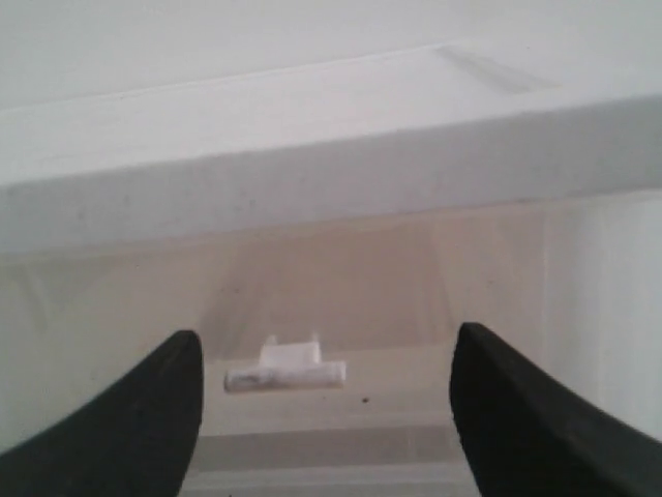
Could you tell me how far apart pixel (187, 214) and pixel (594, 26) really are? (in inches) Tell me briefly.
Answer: About 11.9 in.
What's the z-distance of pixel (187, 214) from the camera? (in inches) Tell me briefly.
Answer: I'd estimate 4.5 in.
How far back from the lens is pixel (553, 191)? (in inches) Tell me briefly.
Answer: Estimated at 4.1 in.
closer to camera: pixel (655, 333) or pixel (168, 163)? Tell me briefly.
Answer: That's pixel (168, 163).
